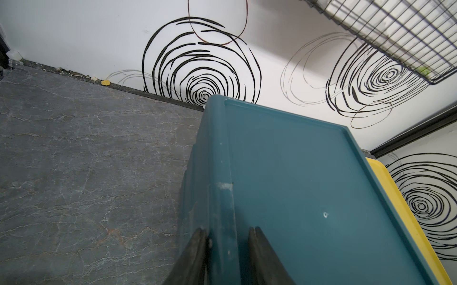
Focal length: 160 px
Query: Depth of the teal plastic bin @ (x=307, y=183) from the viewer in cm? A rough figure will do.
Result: about 14 cm
